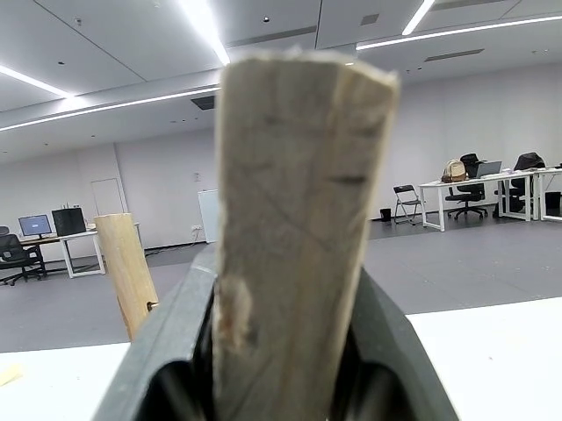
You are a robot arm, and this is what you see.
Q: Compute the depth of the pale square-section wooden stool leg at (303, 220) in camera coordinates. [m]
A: It's 0.057m away.
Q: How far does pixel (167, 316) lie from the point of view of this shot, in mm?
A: Close to 63mm.
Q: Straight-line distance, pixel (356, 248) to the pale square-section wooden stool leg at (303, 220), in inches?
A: roughly 0.5in
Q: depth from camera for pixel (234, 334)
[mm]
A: 60mm, roughly.
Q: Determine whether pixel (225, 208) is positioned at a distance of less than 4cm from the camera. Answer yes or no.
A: no
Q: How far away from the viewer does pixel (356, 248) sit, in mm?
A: Its depth is about 58mm.
